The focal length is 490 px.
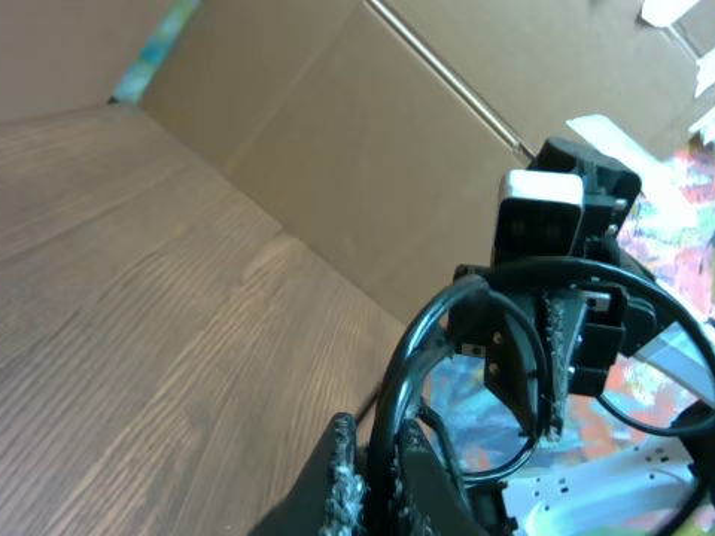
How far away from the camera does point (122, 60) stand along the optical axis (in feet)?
2.717

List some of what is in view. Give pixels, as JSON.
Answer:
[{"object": "cord", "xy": [419, 371]}]

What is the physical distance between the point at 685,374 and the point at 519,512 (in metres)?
0.228

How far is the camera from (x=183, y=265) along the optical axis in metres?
0.722

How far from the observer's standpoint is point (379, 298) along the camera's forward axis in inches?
41.73

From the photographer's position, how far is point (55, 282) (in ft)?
1.833

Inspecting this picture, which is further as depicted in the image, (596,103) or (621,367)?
(621,367)

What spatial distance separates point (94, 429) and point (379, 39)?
720mm

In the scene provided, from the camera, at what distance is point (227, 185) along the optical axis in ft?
3.214

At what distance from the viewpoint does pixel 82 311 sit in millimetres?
554

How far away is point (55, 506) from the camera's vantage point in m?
0.408

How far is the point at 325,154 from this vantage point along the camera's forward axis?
0.942 metres

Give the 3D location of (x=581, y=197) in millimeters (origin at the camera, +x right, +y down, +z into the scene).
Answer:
(114, -36, 239)

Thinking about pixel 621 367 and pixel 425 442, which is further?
pixel 621 367

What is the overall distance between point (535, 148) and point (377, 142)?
29.4 cm

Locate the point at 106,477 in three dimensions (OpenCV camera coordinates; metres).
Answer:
(-0.228, 0.190, 0.450)

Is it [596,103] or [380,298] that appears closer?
[596,103]

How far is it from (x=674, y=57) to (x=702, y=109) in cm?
11.2
